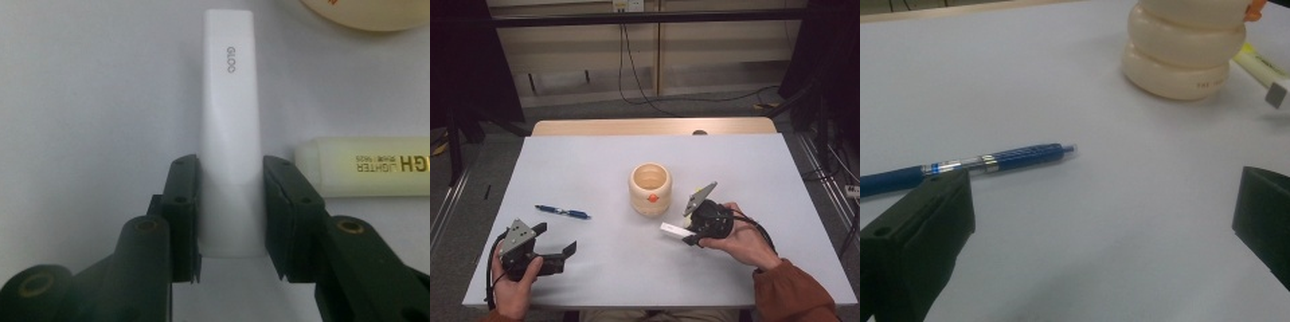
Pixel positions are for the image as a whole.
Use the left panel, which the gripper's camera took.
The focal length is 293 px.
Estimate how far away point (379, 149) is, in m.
0.118
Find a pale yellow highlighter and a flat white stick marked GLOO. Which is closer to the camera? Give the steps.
Pale yellow highlighter: at (395, 165), depth ≈ 11.6 cm
Flat white stick marked GLOO: at (228, 126), depth ≈ 8.3 cm
Comparison: 8.3 < 11.6
Closer: flat white stick marked GLOO
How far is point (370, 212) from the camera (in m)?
0.127
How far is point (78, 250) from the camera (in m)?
0.128
